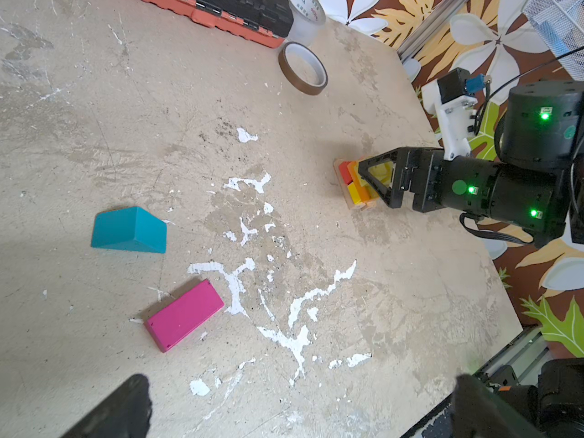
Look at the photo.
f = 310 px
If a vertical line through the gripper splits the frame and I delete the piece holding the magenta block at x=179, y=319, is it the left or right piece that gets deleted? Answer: left
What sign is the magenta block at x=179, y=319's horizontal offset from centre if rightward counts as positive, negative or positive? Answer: negative
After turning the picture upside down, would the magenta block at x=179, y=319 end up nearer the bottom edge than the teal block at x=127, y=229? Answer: no
